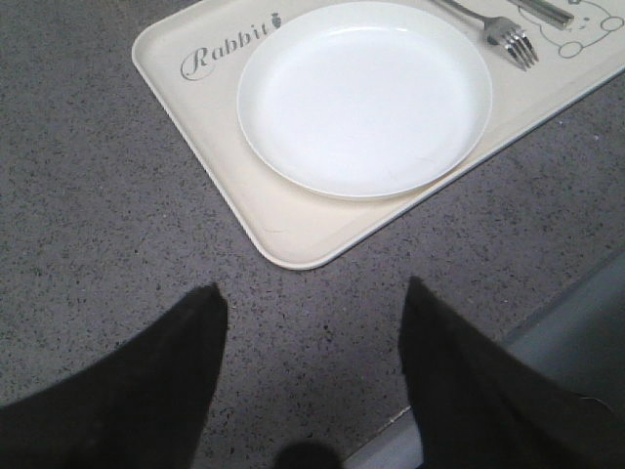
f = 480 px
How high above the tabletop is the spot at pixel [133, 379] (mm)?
212 mm.
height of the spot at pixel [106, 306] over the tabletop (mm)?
0 mm.
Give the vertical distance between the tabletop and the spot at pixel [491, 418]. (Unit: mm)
205 mm.
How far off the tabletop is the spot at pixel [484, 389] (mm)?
204 mm.
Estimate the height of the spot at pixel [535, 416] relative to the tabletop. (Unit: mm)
212 mm.
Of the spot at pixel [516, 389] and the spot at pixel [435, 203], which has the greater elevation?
The spot at pixel [516, 389].
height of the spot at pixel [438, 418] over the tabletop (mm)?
182 mm.
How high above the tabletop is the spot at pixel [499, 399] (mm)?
207 mm.
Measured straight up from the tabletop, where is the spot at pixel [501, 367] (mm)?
200 mm.
